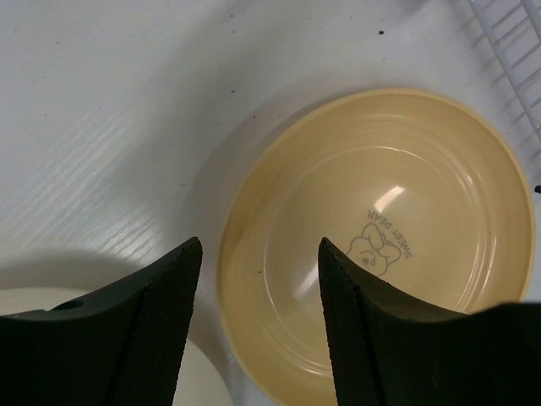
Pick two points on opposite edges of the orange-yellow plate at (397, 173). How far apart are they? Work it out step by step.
Actual span ≈ 19.6 cm
Edges: (222, 315), (510, 152)
Span in the image = √((510 − 222)² + (315 − 152)²) = 331 px
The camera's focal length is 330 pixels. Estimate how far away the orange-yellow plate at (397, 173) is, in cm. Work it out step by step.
Depth = focal length × actual span ÷ span in the image = 330 × 19.6 ÷ 331 = 19.5 cm
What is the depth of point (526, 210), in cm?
20.9
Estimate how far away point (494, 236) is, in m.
0.220
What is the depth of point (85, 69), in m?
0.162
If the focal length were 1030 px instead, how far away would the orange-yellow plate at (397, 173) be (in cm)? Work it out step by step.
Depth = focal length × actual span ÷ span in the image = 1030 × 19.6 ÷ 331 = 61.0 cm
